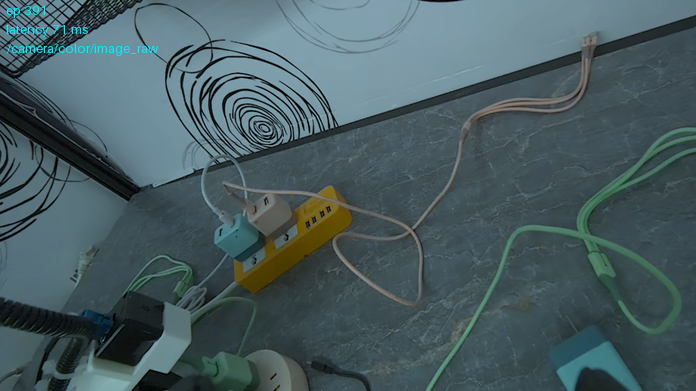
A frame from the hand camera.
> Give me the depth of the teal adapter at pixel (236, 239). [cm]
Estimated at 46.3 cm.
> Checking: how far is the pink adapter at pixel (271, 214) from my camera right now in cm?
About 45.5 cm from the camera.
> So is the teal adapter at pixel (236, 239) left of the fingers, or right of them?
I'm going with left.
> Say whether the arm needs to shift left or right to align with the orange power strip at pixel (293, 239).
Left for the orange power strip at pixel (293, 239).
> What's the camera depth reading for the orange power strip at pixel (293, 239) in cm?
46.8 cm, roughly.
